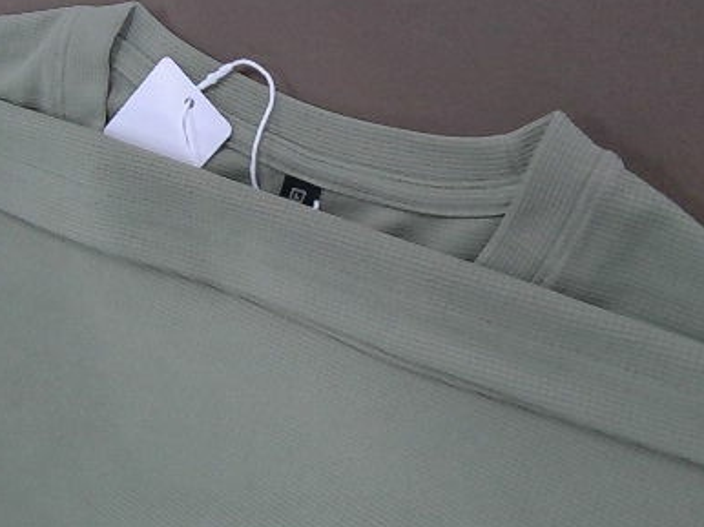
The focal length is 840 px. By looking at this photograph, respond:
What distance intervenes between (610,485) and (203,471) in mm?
145

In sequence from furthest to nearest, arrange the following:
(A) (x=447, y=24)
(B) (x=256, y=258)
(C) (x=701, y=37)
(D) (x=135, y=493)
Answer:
(D) (x=135, y=493) > (B) (x=256, y=258) > (A) (x=447, y=24) > (C) (x=701, y=37)

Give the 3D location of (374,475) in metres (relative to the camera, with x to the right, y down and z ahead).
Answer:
(0.008, 0.073, 0.299)

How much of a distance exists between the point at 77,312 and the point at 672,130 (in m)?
0.23

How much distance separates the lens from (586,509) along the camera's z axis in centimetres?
27.8

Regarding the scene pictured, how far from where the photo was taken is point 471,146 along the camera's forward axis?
0.28 meters

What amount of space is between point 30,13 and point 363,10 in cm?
13.3

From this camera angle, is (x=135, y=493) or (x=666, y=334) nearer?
(x=666, y=334)

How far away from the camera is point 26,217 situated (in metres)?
0.33

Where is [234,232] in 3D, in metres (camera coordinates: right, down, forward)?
(-0.042, -0.011, 0.301)

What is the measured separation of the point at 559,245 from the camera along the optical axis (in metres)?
0.28

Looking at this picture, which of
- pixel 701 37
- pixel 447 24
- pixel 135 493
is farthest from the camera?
pixel 135 493

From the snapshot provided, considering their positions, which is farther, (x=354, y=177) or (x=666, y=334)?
(x=354, y=177)

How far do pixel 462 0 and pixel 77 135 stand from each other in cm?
15.2

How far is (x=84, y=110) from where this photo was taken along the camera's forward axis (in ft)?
1.03

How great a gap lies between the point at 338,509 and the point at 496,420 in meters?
0.07

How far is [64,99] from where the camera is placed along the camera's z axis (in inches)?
12.46

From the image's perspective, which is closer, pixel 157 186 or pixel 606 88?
pixel 606 88

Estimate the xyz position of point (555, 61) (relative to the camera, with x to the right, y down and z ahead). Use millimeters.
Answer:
(65, -65, 268)

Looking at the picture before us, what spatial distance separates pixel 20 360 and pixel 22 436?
3.1cm

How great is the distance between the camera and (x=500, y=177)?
278mm

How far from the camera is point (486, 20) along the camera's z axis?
27.3cm

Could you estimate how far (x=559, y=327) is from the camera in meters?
0.27
